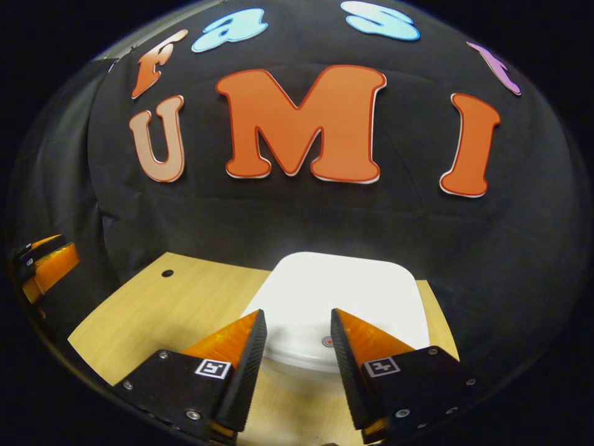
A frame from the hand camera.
- Please tell me the depth of the spot at column 451, row 303 as seen from the camera. Reply in plain English.
- That's 49.7 cm.
- How far do you reckon the spot at column 169, row 231 is from the spot at column 167, row 301? Reply in plain English.
- Roughly 30.9 cm.
- Estimate how far from the lens the spot at column 150, row 235 is. Reply in plain English.
- Roughly 68.3 cm from the viewpoint.
- Depth estimate for the spot at column 170, row 121, please. Reply in plain English.
- Depth: 36.6 cm.
- I want to know how far the spot at column 443, row 238 is from the camera. Reply in plain English.
- 42.1 cm or so.
- Camera-to-spot at column 387, row 344 range? Reply in plain English.
- 8.1 cm, roughly.
- Nearer to camera: the spot at column 169, row 231, or the spot at column 167, row 301? Reply in plain English.
- the spot at column 167, row 301
